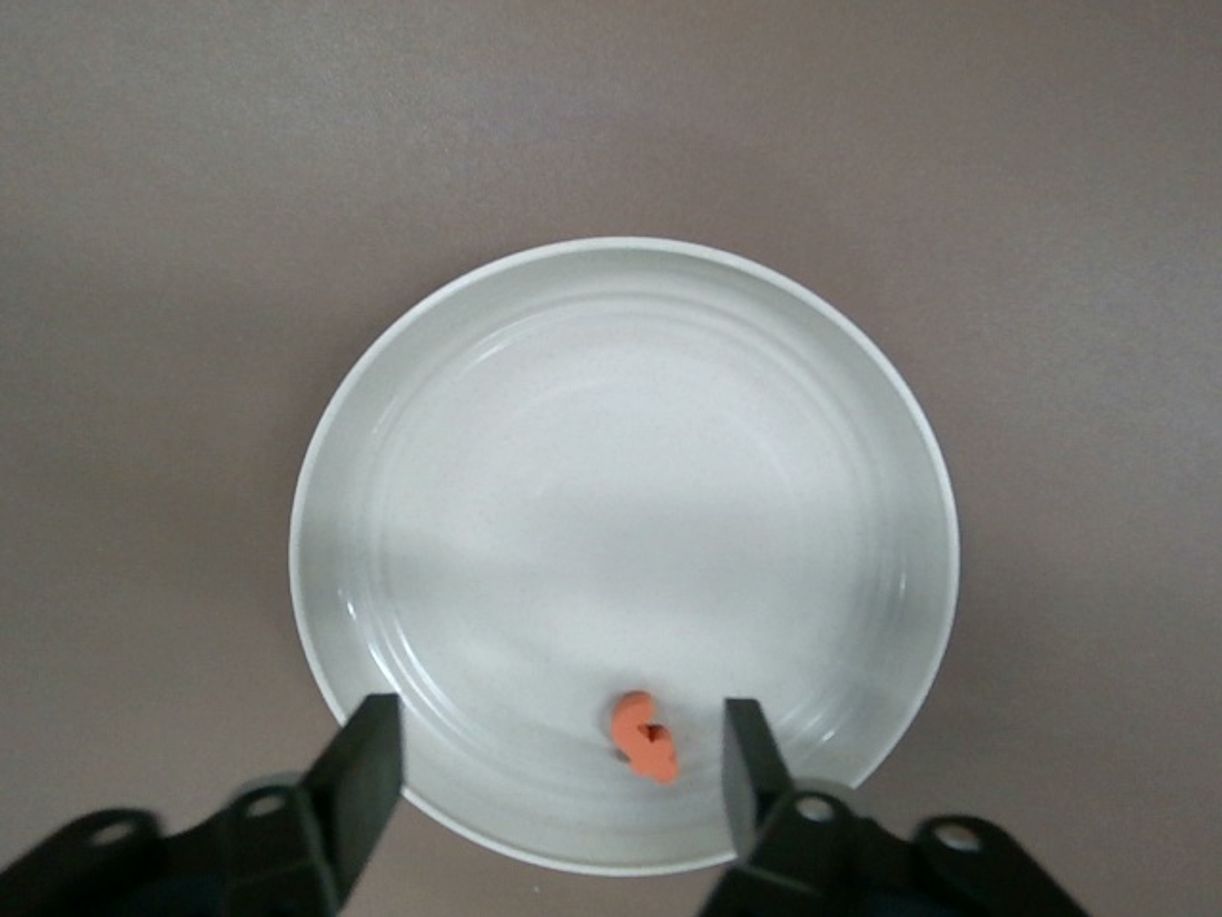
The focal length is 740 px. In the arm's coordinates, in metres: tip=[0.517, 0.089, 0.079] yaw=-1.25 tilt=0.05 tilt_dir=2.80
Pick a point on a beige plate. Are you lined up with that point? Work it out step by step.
Beige plate: at (382, 383)
Going straight down, the gripper lands at: (588, 605)
Error right in the picture ≈ -0.058 m
Error up in the picture ≈ 0.074 m
Picture right, in the arm's axes = (cos(yaw), sin(yaw)) = (cos(-1.25), sin(-1.25)) = (0.315, -0.949)
Picture up, in the arm's axes = (-sin(yaw), cos(yaw)) = (0.949, 0.315)
Move = error right × picture right + error up × picture up = -0.058 × (0.315, -0.949) + 0.074 × (0.949, 0.315) = (0.052, 0.078) m
Target = tip + move = (0.517, 0.089) + (0.052, 0.078) = (0.569, 0.167) m
Length of the move = √(0.052² + 0.078²) = 0.094 m
Lined up (within 0.02 m)? 0.094 ≥ 0.02, so no
